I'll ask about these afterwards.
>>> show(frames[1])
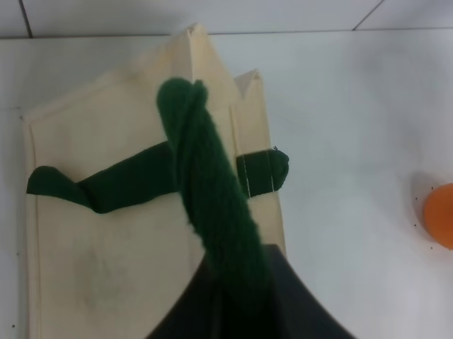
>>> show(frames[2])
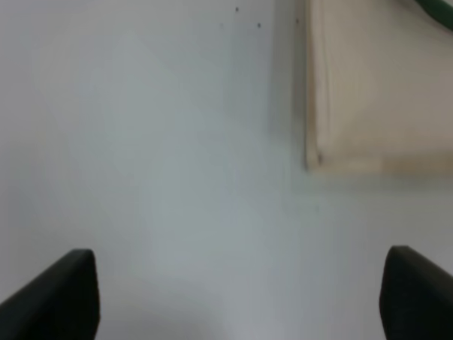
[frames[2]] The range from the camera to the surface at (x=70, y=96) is 39.3 cm.
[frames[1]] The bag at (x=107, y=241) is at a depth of 40.8 cm.
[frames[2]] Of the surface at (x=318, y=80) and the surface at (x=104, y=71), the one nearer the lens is the surface at (x=318, y=80).
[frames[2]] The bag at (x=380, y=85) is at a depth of 33.8 cm.
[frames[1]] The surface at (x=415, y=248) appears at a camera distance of 53.0 cm.
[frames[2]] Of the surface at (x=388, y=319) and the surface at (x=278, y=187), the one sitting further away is the surface at (x=278, y=187).
